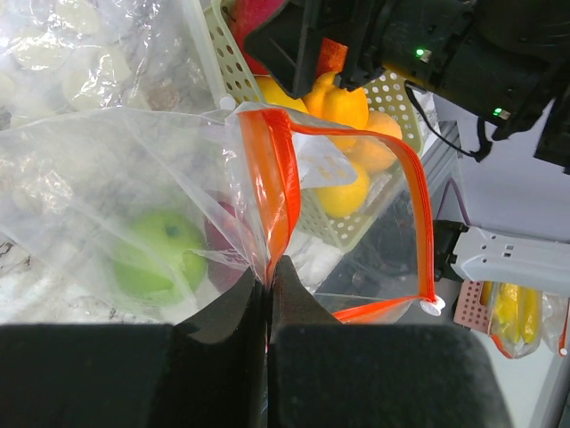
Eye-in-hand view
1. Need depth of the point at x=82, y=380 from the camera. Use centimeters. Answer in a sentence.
I'd say 3.0 centimeters.
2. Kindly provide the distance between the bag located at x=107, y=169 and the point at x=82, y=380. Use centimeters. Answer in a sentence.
The distance is about 28.8 centimeters.
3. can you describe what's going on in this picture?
a wrist camera looks down past dark gripper fingers at a clear plastic bag with a bright orange edge, with a green fruit and a dark red one showing through it. behind it there's a basket of orange and yellow fruit, and another black robot arm reaches in from the top. more bagged yellow items sit off to the right.
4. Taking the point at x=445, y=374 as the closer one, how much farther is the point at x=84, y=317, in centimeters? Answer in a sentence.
That's about 27.6 centimeters.
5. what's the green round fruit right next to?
a dark red fruit
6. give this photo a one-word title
bagging
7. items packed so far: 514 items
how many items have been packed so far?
514 items have been packed so far.
